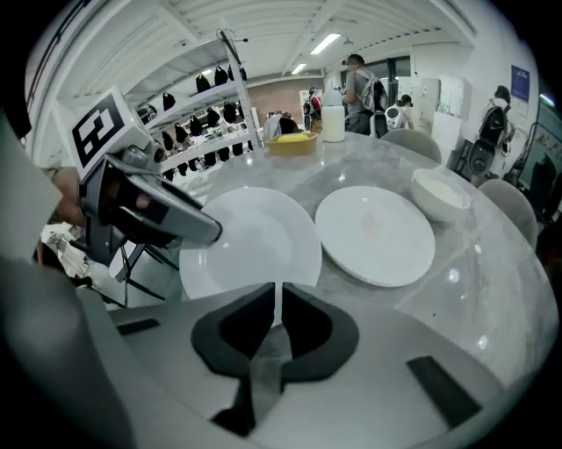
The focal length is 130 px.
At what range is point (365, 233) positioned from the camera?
0.14 metres

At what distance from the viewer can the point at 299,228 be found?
14.3 centimetres

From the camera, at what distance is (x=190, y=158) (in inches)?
41.73

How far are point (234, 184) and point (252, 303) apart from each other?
0.997ft

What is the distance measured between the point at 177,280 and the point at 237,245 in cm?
138.5

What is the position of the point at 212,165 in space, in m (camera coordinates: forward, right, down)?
(1.679, -0.974, -0.766)

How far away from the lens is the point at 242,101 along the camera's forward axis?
31.14 inches

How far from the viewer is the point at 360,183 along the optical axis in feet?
0.74

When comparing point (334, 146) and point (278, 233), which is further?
point (334, 146)

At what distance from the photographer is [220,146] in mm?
1043

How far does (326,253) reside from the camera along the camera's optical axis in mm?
143

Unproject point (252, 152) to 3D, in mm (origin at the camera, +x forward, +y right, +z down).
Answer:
(530, -126, -291)

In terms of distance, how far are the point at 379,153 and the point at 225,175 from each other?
1.590ft

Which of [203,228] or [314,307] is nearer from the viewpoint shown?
[314,307]

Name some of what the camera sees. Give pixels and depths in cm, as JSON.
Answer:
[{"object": "plate", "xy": [255, 236], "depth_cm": 14.6}]

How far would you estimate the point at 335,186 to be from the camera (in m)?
0.23

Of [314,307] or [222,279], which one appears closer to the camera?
[314,307]

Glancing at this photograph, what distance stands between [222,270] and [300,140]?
1.276 feet
